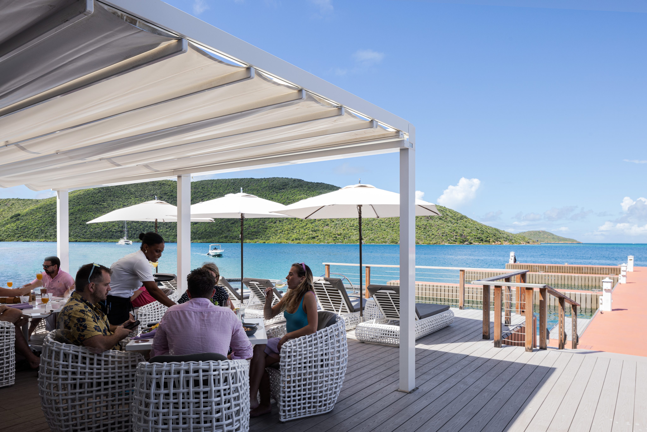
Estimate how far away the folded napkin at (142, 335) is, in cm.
291.0
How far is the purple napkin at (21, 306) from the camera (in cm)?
430.9
